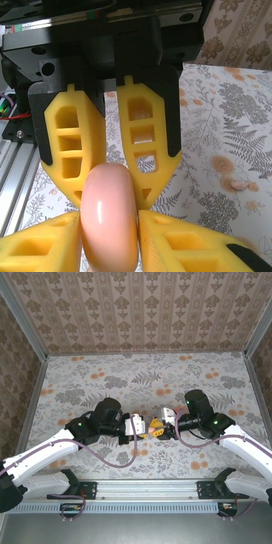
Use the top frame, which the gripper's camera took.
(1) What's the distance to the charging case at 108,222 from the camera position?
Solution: Roughly 7.8 centimetres.
